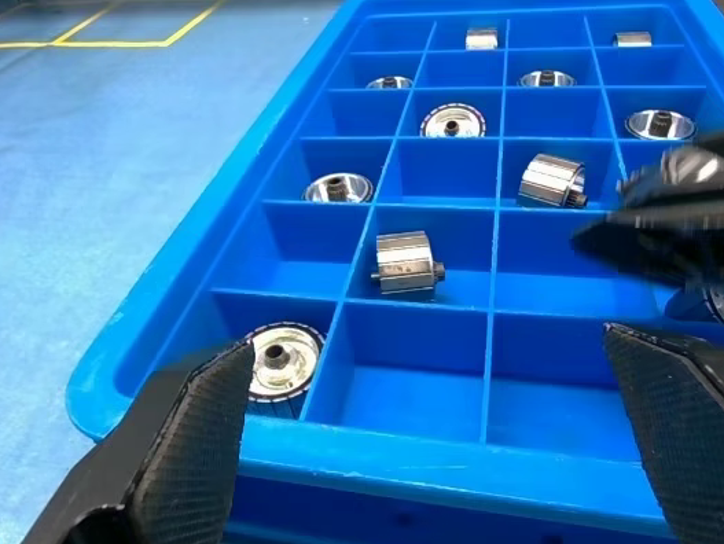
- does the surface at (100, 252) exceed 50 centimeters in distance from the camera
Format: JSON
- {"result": false}
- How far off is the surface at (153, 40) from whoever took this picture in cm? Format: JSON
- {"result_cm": 53.0}
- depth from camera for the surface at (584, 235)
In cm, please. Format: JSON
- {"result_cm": 15.2}
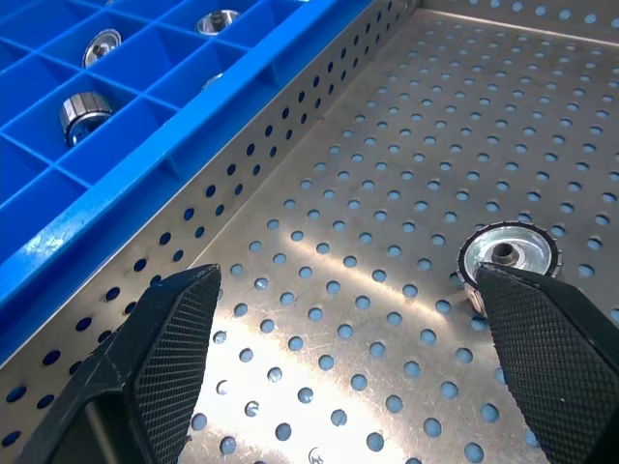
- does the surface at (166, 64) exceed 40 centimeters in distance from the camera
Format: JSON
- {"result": false}
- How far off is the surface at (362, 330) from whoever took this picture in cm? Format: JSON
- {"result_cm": 19.0}
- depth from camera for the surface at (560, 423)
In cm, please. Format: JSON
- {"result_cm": 6.9}
